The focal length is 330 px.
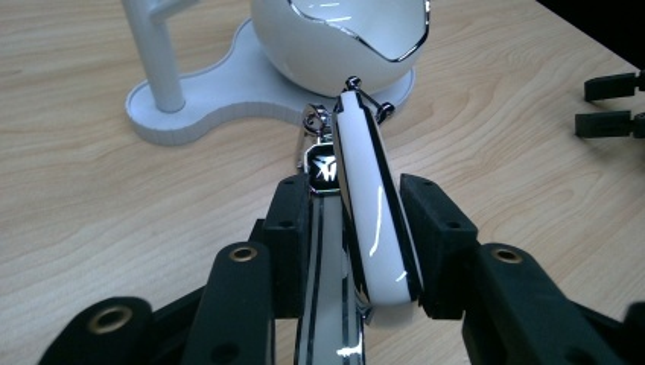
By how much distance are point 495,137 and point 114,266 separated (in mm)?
310

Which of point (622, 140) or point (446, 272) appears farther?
point (622, 140)

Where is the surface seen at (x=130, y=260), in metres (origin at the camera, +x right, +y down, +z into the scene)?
(-0.110, 0.044, 0.187)

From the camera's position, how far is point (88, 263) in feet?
0.597

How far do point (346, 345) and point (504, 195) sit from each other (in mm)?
236

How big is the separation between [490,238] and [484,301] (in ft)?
0.638

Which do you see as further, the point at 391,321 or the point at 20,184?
the point at 20,184

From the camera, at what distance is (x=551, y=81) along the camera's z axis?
370 mm

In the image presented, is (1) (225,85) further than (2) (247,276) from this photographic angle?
Yes

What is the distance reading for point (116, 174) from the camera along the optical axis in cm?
21.5

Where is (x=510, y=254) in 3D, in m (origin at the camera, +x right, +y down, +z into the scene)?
(0.040, 0.015, 0.071)

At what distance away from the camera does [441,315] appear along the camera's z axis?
0.259 ft

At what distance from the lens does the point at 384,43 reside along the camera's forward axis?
0.929ft

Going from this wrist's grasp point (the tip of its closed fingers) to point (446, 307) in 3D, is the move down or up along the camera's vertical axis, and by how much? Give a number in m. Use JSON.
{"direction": "down", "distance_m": 0.022}

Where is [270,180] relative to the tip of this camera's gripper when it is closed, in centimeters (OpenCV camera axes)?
(-4.7, -0.9, 11.9)

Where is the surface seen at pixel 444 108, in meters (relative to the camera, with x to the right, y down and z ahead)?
(0.115, -0.070, 0.310)

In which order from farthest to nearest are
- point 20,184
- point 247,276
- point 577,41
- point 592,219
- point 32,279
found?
point 577,41, point 592,219, point 20,184, point 32,279, point 247,276

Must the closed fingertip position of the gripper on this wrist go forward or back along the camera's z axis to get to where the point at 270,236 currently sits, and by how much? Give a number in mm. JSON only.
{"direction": "back", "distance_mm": 38}

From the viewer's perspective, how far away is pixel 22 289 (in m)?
0.170

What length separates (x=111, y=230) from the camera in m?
0.194

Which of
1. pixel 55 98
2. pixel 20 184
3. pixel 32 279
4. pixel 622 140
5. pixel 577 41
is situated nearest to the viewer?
pixel 32 279

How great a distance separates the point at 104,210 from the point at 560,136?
0.387 metres

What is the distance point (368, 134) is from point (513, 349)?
7.8cm

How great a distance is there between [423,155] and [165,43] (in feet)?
0.663

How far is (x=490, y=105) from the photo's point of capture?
1.067 ft

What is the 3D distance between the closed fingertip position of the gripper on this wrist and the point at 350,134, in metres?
0.025

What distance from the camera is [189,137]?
23.5cm
